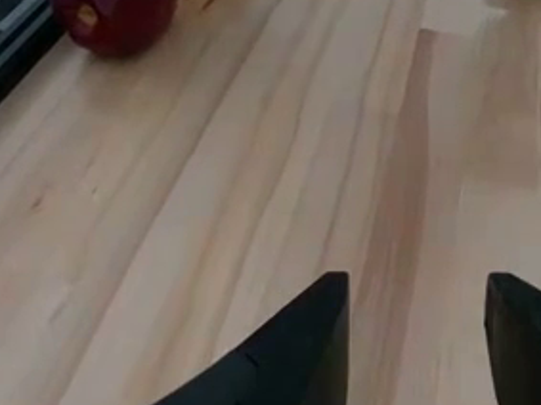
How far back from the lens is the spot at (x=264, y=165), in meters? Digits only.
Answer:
0.380
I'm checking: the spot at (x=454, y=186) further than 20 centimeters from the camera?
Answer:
yes
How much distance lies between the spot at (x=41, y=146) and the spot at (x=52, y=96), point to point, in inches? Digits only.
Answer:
1.8
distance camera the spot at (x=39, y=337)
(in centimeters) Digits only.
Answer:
31.2
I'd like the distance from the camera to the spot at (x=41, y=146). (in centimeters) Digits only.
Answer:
39.6
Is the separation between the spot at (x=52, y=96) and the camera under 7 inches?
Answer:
no
